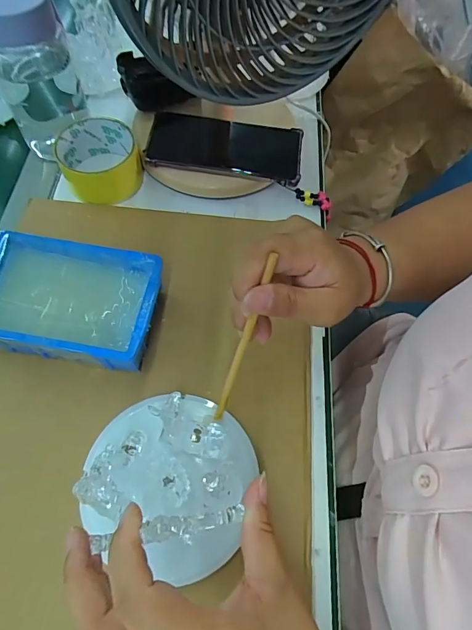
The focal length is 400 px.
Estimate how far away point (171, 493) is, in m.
0.28
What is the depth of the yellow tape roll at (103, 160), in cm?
43.2
